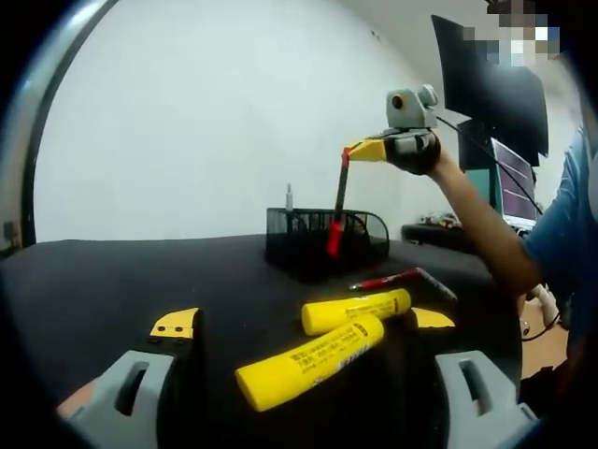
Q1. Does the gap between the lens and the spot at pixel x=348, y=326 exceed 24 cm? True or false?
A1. false

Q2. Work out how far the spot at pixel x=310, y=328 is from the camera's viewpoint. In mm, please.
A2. 145 mm

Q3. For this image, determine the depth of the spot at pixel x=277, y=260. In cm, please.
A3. 35.5 cm

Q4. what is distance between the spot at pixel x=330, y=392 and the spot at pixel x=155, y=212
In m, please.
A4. 0.584 m

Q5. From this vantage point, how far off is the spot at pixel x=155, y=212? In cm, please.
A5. 44.9 cm

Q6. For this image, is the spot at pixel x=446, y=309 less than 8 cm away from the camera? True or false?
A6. false

